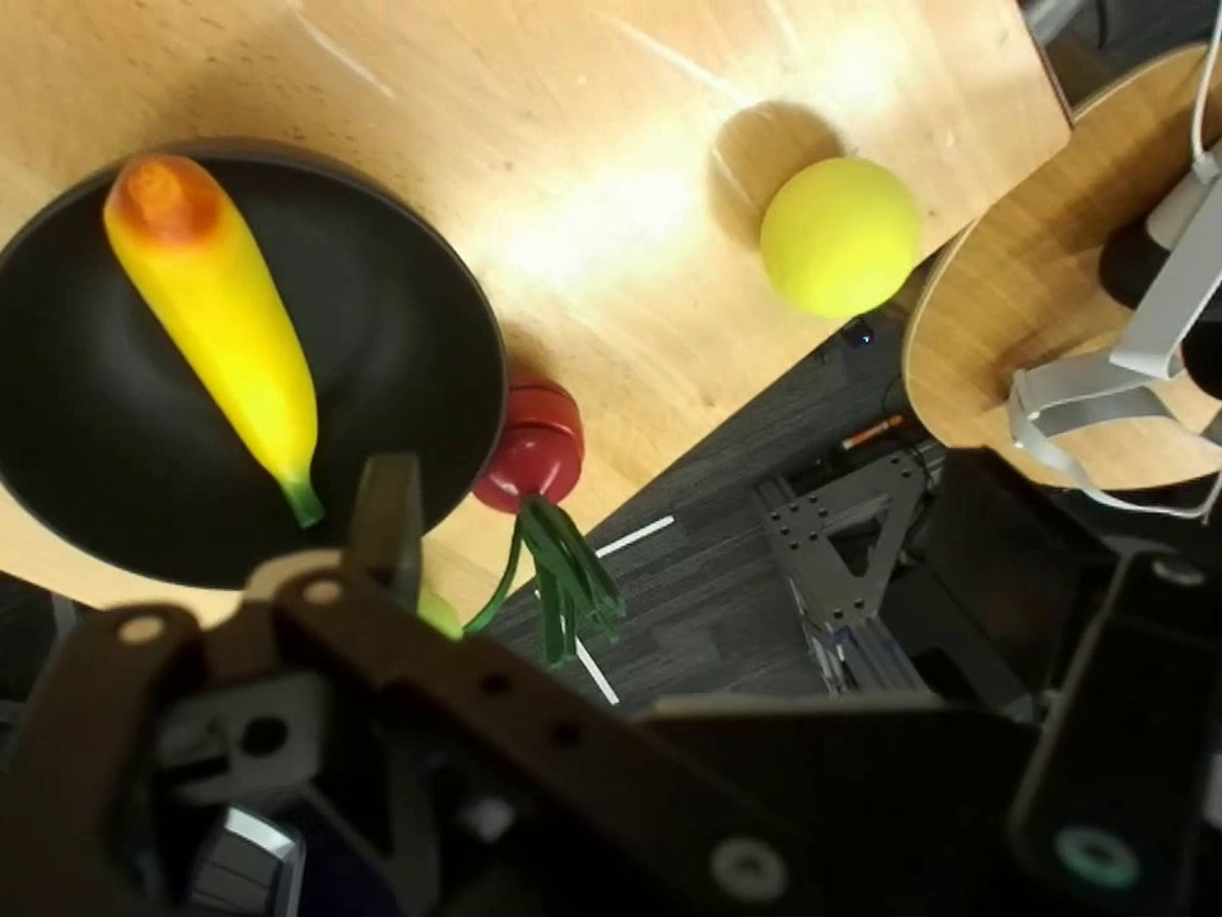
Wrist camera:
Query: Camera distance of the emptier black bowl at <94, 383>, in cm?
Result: 32.8 cm
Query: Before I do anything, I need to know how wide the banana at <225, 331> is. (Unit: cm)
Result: 3.4 cm
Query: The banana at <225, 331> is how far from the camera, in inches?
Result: 10.7 in
